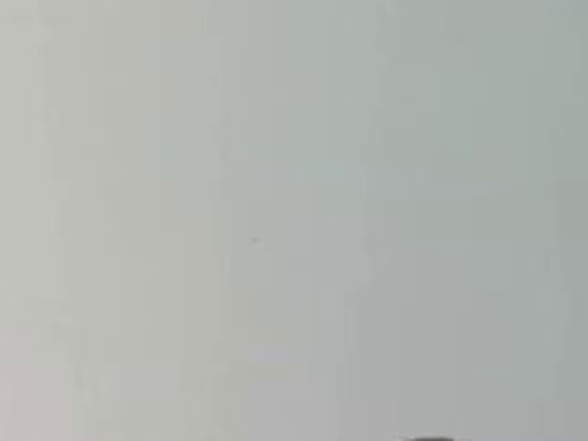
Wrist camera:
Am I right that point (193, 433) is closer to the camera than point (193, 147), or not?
yep

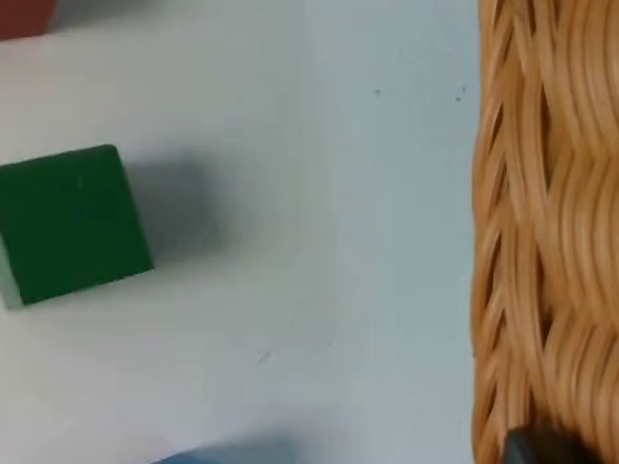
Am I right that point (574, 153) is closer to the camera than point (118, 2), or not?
yep

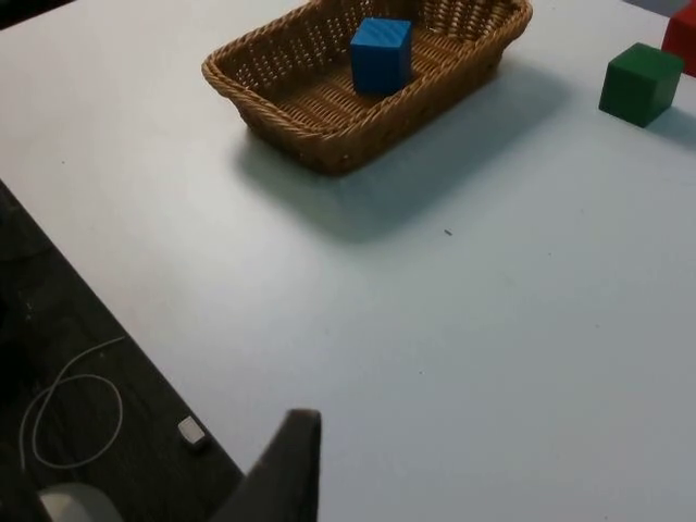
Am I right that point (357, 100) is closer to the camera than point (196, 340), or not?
nope

